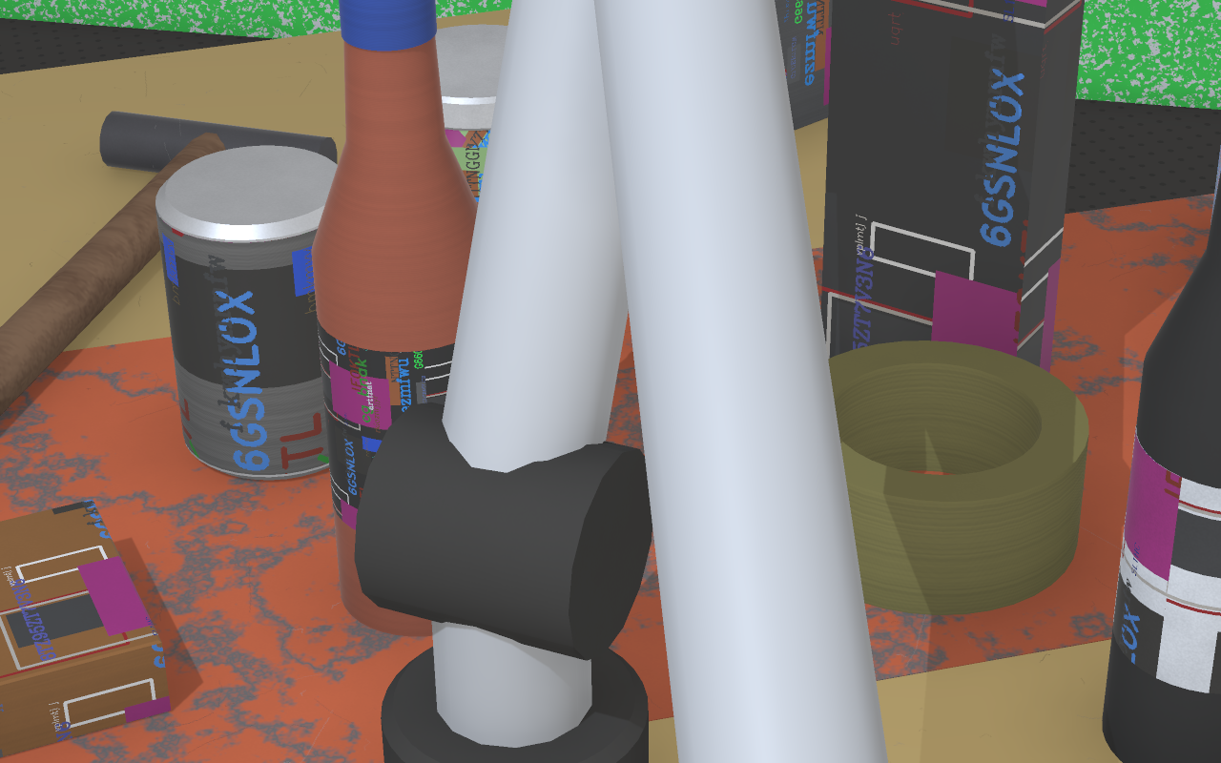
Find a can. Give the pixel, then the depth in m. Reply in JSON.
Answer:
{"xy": [247, 307], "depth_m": 0.898}

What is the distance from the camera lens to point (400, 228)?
781 millimetres

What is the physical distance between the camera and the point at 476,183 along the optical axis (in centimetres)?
102.6

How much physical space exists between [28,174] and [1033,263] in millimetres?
502

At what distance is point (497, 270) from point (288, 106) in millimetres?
550

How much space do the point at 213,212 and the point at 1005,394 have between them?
0.30 metres

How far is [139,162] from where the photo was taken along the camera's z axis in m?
1.16

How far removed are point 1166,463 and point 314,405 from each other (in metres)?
0.34

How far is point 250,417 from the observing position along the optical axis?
0.92 meters

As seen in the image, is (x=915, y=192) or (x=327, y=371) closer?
(x=327, y=371)

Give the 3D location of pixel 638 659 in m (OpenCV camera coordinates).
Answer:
(0.010, 0.095, 0.843)

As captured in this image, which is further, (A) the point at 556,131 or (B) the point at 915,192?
(B) the point at 915,192

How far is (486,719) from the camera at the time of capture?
746 mm

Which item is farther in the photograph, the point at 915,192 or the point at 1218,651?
the point at 915,192

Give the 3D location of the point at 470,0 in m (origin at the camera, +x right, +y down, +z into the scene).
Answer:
(-0.200, -0.547, 3.525)

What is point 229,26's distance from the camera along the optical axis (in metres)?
3.63

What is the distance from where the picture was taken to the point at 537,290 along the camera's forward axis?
0.70m

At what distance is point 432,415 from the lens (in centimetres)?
73.4
